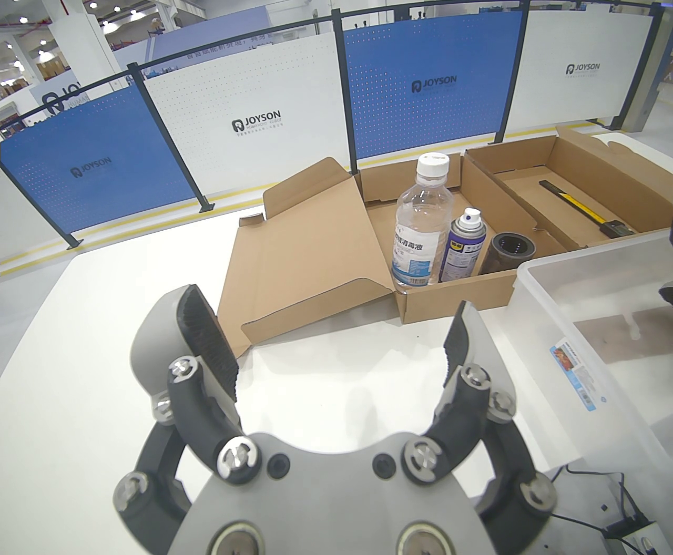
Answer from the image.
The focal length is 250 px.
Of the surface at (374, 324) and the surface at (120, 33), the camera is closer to the surface at (374, 324).
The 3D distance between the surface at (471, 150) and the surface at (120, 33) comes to 3.38 meters.
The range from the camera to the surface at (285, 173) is 2.37 meters.
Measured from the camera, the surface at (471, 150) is 0.50 meters away.
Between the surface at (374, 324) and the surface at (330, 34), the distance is 2.30 meters.
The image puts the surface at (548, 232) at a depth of 0.32 meters.
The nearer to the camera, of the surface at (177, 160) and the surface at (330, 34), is the surface at (330, 34).
